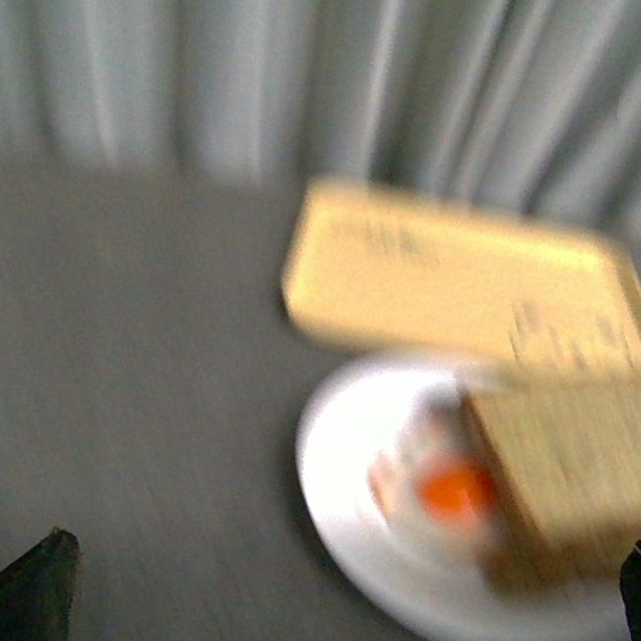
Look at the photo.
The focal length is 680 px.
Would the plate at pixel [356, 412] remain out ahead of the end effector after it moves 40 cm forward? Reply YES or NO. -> NO.
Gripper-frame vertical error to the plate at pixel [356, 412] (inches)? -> Down by 4.9 in.
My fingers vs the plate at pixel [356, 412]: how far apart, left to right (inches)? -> Right by 1.3 in.
